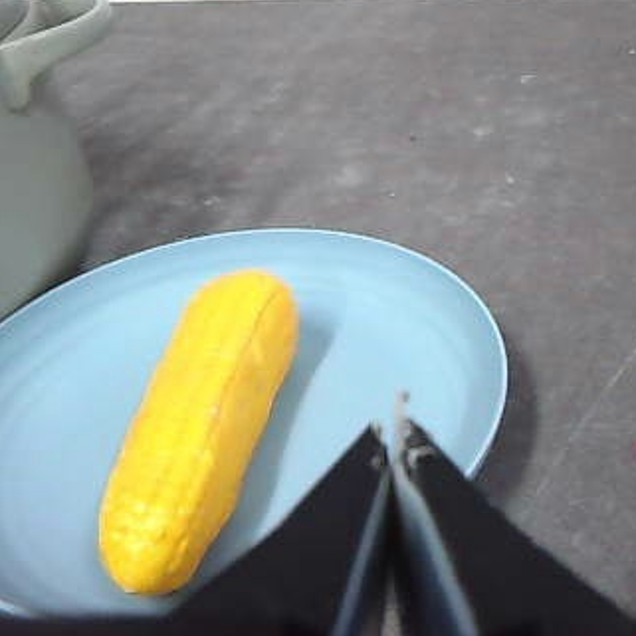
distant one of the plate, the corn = plate
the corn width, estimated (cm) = 3.9
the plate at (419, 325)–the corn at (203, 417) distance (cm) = 10.6
